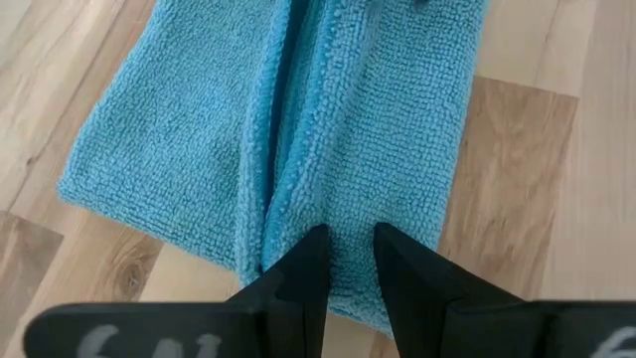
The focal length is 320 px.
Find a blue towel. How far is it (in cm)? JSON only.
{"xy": [272, 127], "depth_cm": 11.4}
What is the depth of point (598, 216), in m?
0.11
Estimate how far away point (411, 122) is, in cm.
11.2
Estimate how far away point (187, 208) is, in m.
0.11
